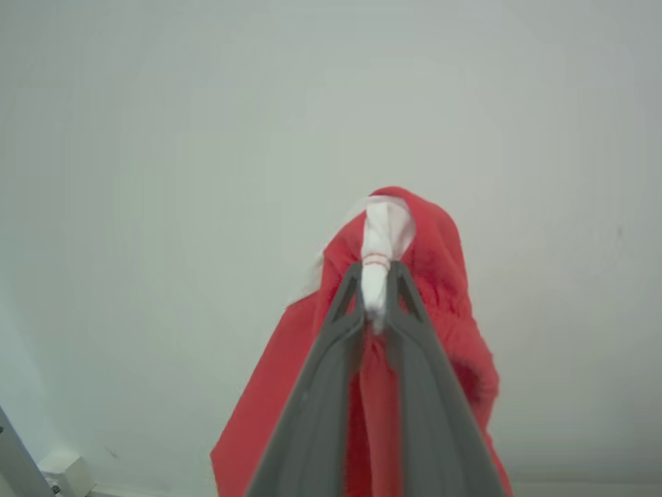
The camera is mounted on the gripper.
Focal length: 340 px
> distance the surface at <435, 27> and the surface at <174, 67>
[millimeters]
320 mm.
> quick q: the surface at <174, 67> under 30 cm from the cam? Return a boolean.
False
